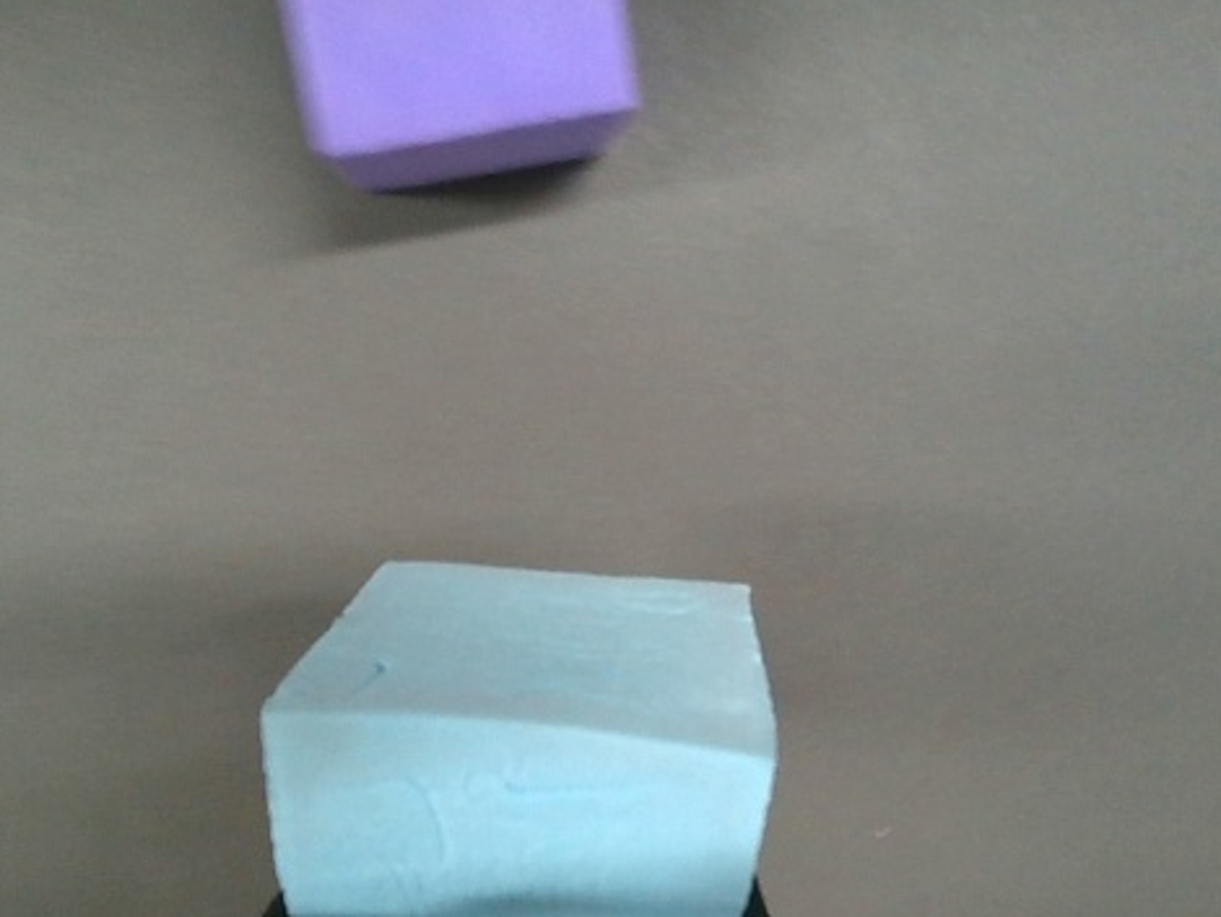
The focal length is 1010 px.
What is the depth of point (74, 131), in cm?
24.4
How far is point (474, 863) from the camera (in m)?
0.120
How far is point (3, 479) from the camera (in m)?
0.260
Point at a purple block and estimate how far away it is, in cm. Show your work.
Location: (463, 53)
Edge pixels: (297, 62), (624, 13)
Span in the image = √((624 - 297)² + (62 - 13)²) = 331 px
Physical span ≈ 6.3 cm
Distance = focal length × physical span / span in the image = 1010 × 6.3 / 331 = 19.2 cm
